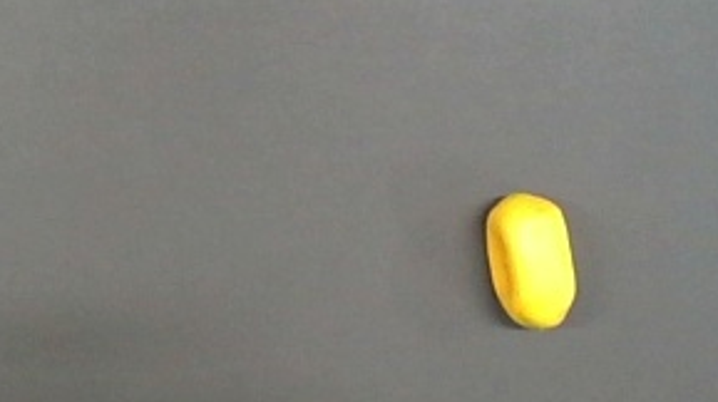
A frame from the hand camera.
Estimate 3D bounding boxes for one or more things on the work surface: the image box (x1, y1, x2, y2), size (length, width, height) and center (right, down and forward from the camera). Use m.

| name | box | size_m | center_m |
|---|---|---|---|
| yellow computer mouse | [487, 194, 576, 330] | [0.076, 0.045, 0.046] | [0.100, 0.034, 0.586] |

